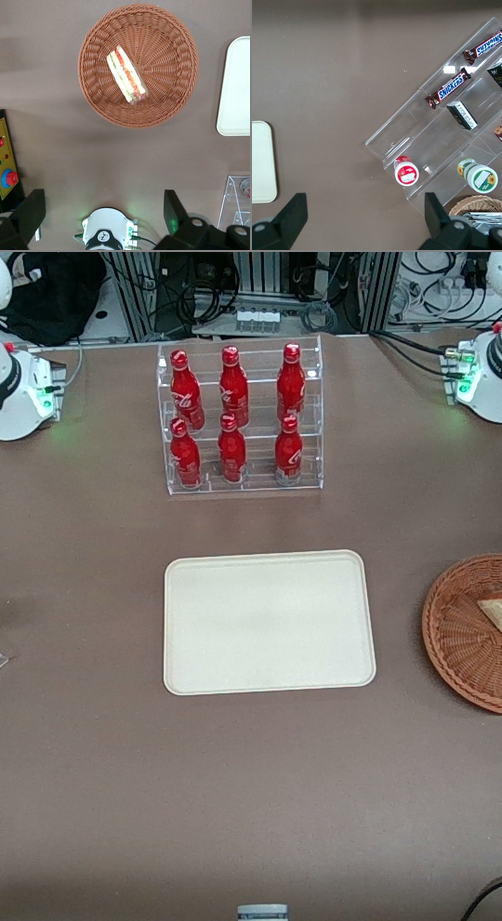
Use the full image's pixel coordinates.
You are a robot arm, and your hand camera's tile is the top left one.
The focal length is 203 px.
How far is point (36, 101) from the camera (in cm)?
59.3
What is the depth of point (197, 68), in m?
0.480
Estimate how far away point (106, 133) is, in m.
0.616
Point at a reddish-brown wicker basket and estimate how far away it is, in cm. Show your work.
Position in the image: (172, 51)
Opposite edges: (77, 66), (198, 66)
Span in pixels = 198 - 77 = 121 px
Physical span ≈ 28.9 cm
Distance from the camera = focal length * physical span / span in pixels = 203 * 28.9 / 121 = 48.5 cm
